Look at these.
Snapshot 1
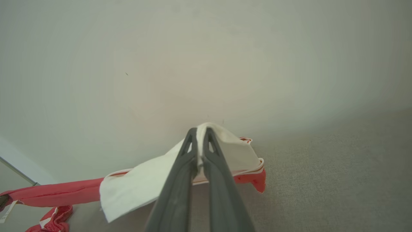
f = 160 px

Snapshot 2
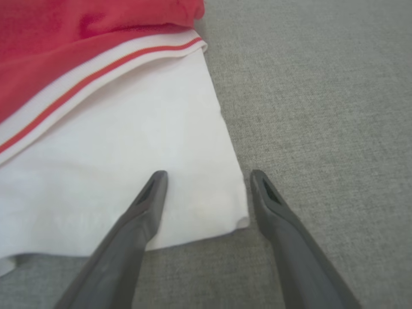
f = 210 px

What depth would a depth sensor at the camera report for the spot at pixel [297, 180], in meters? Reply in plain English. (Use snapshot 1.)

Along the camera's viewing axis, the spot at pixel [297, 180] is 0.208 metres out.

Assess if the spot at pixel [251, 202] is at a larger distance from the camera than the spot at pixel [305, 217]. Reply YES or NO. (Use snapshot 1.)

YES

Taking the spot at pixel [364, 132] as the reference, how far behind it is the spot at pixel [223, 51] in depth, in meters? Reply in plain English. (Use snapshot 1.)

The depth of the spot at pixel [223, 51] exceeds that of the spot at pixel [364, 132] by 0.109 metres.

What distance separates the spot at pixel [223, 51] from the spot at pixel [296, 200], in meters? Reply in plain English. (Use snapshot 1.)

Measured in 3D, the distance from the spot at pixel [223, 51] to the spot at pixel [296, 200] is 0.294 metres.

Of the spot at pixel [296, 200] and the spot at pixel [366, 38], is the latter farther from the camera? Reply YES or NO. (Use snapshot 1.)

YES

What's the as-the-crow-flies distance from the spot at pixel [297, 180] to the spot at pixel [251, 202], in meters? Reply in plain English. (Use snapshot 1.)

The real-world distance between the spot at pixel [297, 180] and the spot at pixel [251, 202] is approximately 0.068 metres.

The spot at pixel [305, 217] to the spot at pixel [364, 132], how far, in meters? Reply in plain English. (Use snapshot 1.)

The vector from the spot at pixel [305, 217] to the spot at pixel [364, 132] has a length of 0.171 metres.

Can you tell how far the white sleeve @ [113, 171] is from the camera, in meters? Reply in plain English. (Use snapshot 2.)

From the look of it, the white sleeve @ [113, 171] is 0.099 metres from the camera.

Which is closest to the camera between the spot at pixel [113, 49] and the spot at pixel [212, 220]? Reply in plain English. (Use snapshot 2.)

Between the spot at pixel [113, 49] and the spot at pixel [212, 220], the one closer to the camera is the spot at pixel [212, 220].

